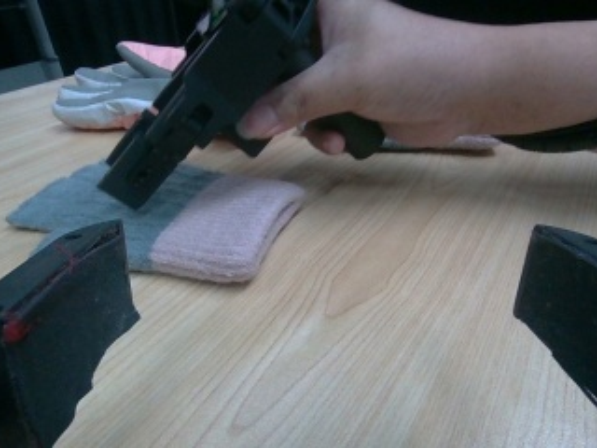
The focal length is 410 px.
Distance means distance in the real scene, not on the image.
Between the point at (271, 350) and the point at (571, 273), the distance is 0.109 m.
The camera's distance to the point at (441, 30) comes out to 0.197 m.
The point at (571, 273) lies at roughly 0.079 m from the camera.
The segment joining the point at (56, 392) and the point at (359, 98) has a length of 0.174 m.
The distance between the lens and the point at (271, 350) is 0.159 m.
